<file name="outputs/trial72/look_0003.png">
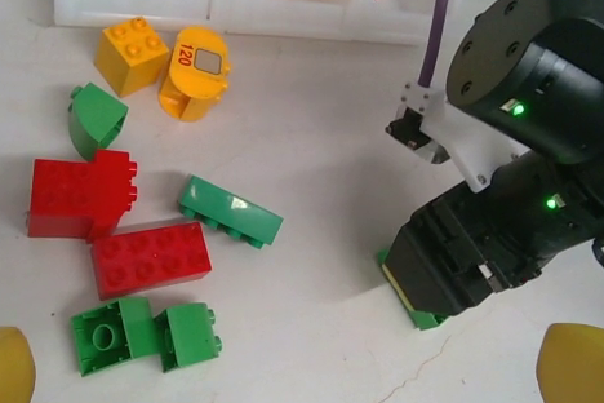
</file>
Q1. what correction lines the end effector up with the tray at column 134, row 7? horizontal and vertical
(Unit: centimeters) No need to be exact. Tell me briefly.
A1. Go 10 cm to the left and 2 cm up.

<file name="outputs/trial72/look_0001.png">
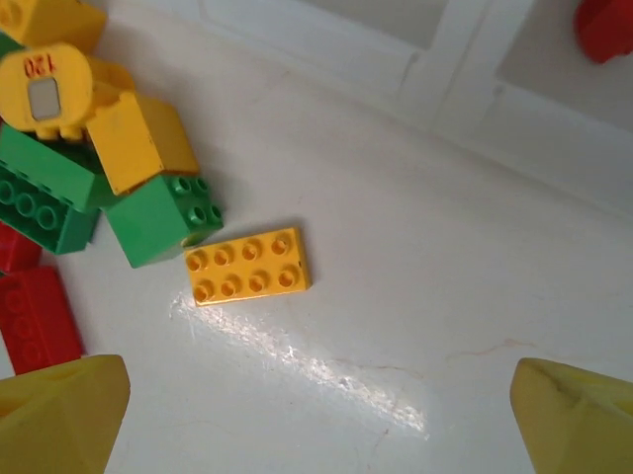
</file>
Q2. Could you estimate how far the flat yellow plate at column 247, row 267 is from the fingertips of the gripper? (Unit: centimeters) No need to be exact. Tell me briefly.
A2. Roughly 11 cm.

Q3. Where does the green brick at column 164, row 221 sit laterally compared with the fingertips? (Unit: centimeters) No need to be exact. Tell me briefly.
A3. About 7 cm to the left, I think.

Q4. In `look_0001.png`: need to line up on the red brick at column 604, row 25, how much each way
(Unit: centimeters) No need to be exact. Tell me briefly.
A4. That's 10 cm to the right and 8 cm up.

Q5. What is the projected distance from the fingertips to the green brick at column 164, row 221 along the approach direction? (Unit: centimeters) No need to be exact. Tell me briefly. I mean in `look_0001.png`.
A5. 10 cm ahead.

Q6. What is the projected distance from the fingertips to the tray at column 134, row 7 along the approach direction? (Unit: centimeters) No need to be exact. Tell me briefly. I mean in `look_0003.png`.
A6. 28 cm forward.

